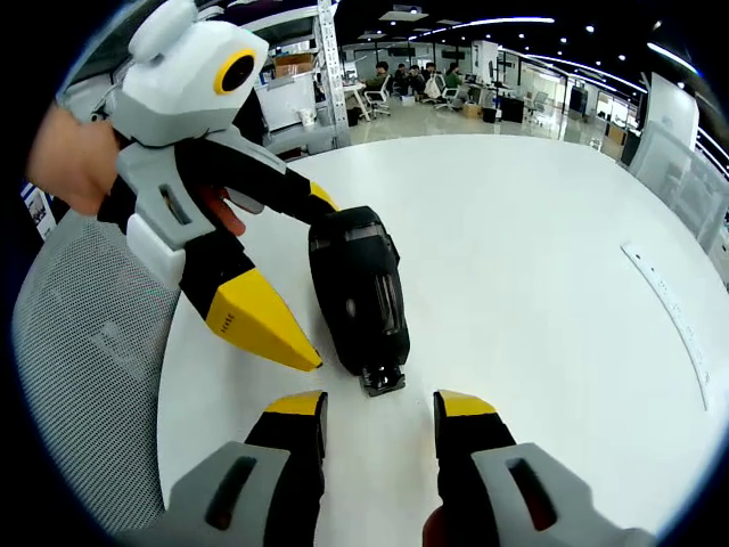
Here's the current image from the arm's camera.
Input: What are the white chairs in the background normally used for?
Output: Sitting on
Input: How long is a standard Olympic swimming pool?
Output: 50 metres
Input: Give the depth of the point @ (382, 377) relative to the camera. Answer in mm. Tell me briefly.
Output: Estimated at 138 mm.
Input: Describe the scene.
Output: A black object is on a white table, between a hand-held gripper with yellow tips and another pair of yellow-tipped jaws at the bottom edge. A thin white strip lies on the right side of the table. Behind it is a large, brightly lit office where several people are sitting.
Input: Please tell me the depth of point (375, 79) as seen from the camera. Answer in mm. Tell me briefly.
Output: 3365 mm.
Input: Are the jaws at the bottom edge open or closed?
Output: Open
